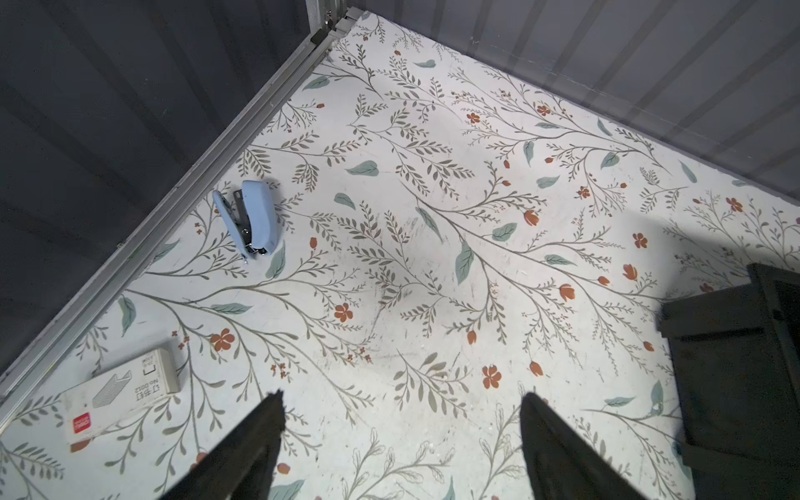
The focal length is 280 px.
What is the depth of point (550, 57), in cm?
35.5
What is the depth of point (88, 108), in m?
0.21
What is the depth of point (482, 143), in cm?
30.9
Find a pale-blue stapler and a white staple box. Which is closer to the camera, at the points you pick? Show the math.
Pale-blue stapler: pixel (255, 218), depth ~ 22.1 cm
White staple box: pixel (121, 394), depth ~ 17.8 cm
Compare the depths: 17.8 < 22.1
Answer: white staple box
